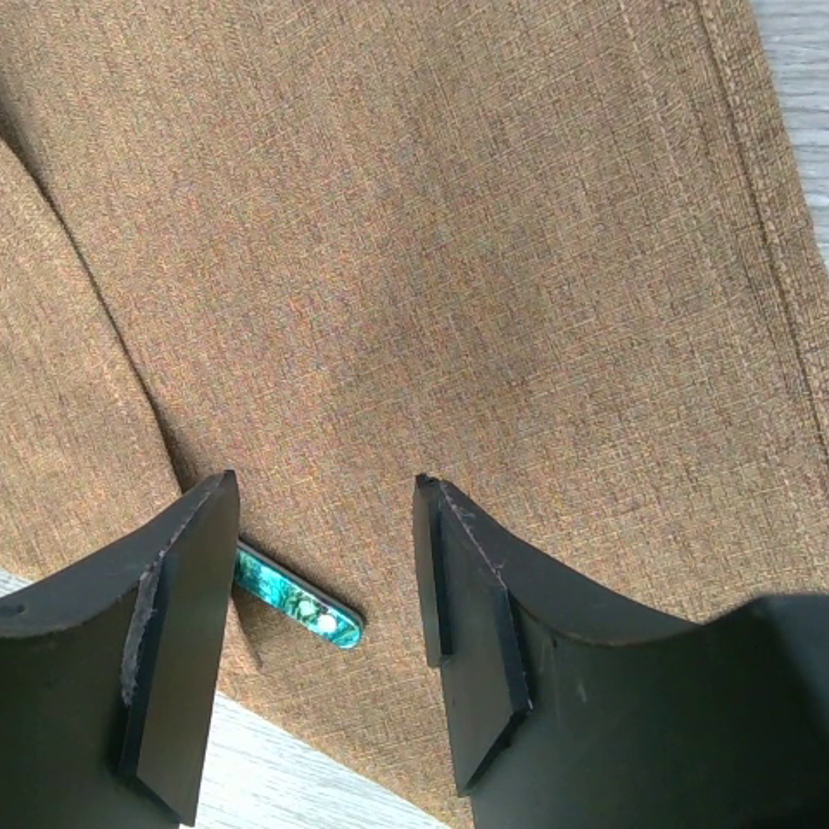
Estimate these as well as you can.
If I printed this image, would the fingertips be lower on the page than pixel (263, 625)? no
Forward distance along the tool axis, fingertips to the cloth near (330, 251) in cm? 8.1
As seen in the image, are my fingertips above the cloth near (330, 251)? no
